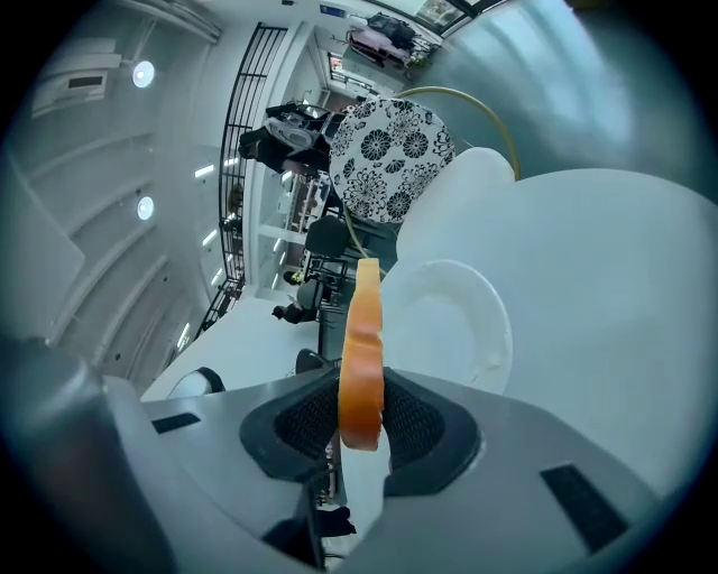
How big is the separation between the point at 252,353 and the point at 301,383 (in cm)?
378.8

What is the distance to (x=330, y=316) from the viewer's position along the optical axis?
12.298ft

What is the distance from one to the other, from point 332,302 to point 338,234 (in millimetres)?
2015

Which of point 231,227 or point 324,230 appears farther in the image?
point 231,227

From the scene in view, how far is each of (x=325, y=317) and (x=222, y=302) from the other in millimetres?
4005

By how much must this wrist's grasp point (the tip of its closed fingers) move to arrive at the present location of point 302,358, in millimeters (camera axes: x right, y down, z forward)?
(-550, 642, 1423)

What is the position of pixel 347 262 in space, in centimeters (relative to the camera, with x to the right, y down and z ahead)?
(-24.0, -45.0, 318.5)

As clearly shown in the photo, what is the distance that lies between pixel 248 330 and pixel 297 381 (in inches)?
159.99

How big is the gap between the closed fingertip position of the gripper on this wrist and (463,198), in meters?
0.423

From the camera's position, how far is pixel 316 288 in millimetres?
2687

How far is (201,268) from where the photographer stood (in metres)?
4.256

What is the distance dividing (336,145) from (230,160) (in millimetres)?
4916

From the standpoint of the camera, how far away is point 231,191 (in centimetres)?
364.4

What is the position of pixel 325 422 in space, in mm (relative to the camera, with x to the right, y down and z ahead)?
(-20, 79, 82)

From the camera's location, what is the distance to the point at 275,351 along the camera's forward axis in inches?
124.33

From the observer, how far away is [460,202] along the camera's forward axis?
0.343 metres

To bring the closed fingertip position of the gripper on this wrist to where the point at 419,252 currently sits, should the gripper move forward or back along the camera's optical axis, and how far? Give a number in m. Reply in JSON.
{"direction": "forward", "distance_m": 0.353}

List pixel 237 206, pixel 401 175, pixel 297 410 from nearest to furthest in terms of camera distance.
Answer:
pixel 297 410 < pixel 401 175 < pixel 237 206

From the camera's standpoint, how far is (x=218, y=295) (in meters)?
4.864

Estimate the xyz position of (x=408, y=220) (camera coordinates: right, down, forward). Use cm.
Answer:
(16.5, -22.3, 53.8)

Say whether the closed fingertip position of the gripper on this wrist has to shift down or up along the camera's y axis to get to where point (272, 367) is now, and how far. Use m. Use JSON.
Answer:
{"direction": "down", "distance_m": 1.517}

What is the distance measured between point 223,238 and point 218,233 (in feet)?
0.852

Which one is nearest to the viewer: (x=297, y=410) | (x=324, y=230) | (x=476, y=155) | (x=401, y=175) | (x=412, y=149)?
(x=297, y=410)

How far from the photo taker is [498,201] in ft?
0.822

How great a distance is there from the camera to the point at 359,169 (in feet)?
1.636

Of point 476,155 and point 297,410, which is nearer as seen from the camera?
point 297,410

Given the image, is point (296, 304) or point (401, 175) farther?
point (296, 304)
